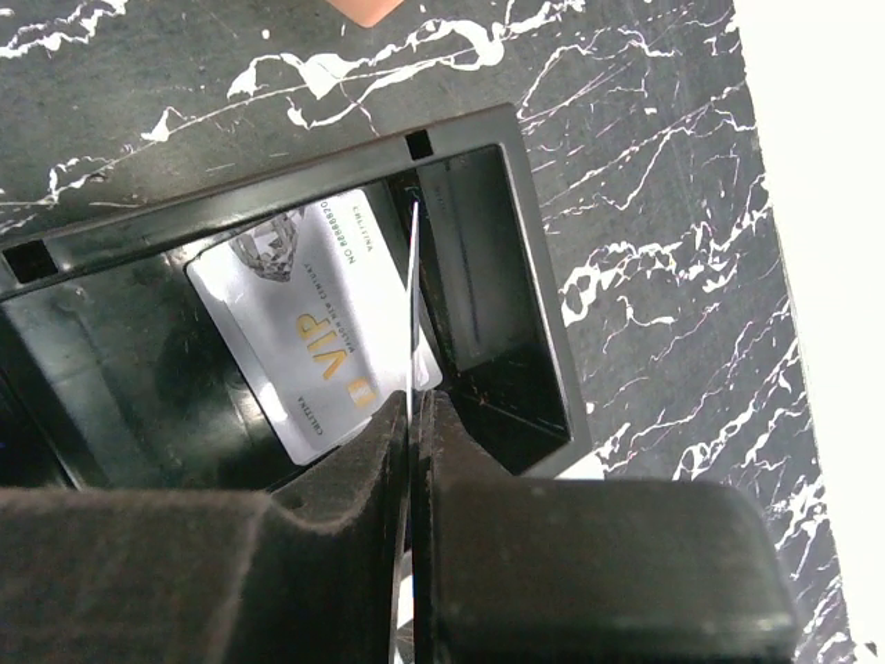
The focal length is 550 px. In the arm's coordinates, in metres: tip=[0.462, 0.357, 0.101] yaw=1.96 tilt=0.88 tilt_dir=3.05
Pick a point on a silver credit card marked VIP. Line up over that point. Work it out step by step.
Silver credit card marked VIP: at (297, 324)
Going straight down, the gripper lands at: (331, 361)
Gap right in the image ≈ -0.012 m
Gap up in the image ≈ 0.015 m
Image right, in the arm's axes = (cos(yaw), sin(yaw)) = (cos(1.96), sin(1.96)) = (-0.379, 0.925)
Image up, in the arm's axes = (-sin(yaw), cos(yaw)) = (-0.925, -0.379)
Move = gap right × image right + gap up × image up = -0.012 × (-0.379, 0.925) + 0.015 × (-0.925, -0.379) = (-0.009, -0.017) m
Goal = tip + move = (0.462, 0.357) + (-0.009, -0.017) = (0.453, 0.340) m
Distance to move = √((-0.009)² + (-0.017)²) = 0.019 m
Already lined up (within 0.02 m)? 0.019 < 0.02, so yes
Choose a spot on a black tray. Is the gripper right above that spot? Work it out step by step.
Black tray: at (476, 137)
Going straight down, the gripper lands at: (331, 361)
Gap right in the image ≈ 0.018 m
Gap up in the image ≈ 0.070 m
Image right, in the arm's axes = (cos(yaw), sin(yaw)) = (cos(1.96), sin(1.96)) = (-0.379, 0.925)
Image up, in the arm's axes = (-sin(yaw), cos(yaw)) = (-0.925, -0.379)
Move = gap right × image right + gap up × image up = 0.018 × (-0.379, 0.925) + 0.070 × (-0.925, -0.379) = (-0.072, -0.010) m
Goal = tip + move = (0.462, 0.357) + (-0.072, -0.010) = (0.390, 0.347) m
Distance to move = √((-0.072)² + (-0.010)²) = 0.073 m
Lined up (within 0.02 m)? 0.073 ≥ 0.02, so no
